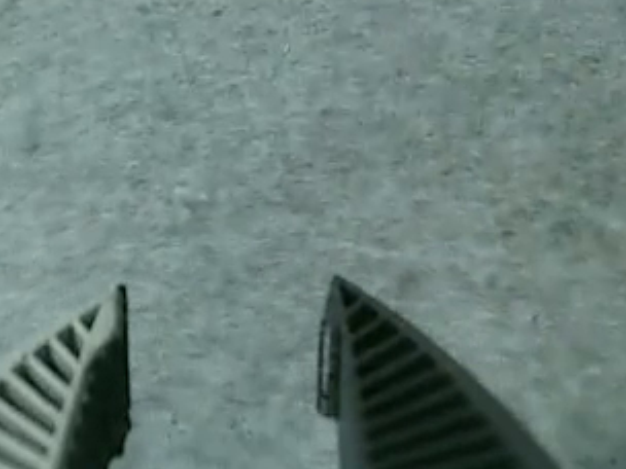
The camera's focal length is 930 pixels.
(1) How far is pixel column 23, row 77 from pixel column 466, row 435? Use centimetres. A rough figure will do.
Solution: 35 cm.
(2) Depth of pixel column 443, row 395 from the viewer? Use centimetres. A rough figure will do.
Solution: 10 cm.
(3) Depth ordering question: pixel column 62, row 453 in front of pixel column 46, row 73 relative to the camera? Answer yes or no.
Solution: Yes.
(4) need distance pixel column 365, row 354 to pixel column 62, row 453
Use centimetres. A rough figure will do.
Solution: 4 cm.
